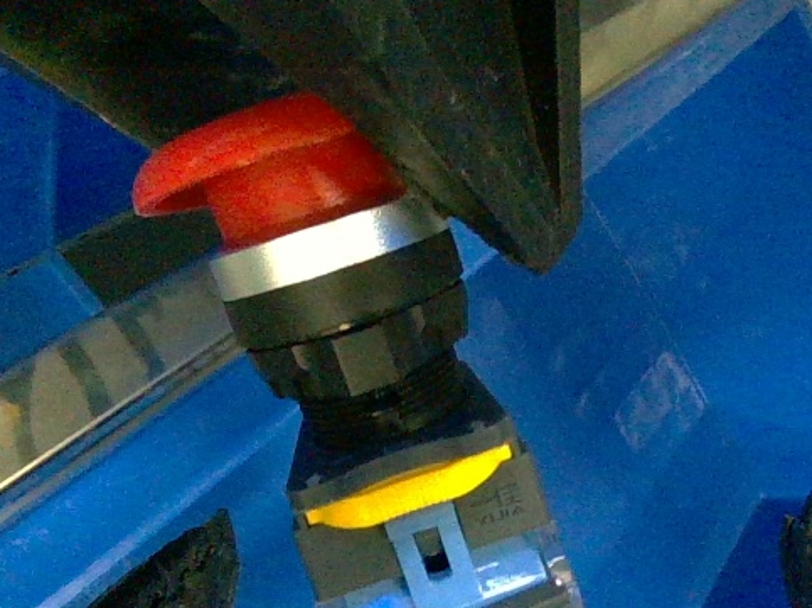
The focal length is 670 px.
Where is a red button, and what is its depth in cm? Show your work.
Position in the image: (282, 167)
Opposite edges: (242, 111), (281, 235)
Span in pixels = sqrt((281 - 242)^2 + (235 - 111)^2) = 130 px
Physical span ≈ 1.3 cm
Depth = focal length * physical span / span in pixels = 670 * 1.3 / 130 = 6.7 cm
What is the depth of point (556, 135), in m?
0.08
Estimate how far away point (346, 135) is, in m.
0.07
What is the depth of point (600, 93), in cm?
25.1
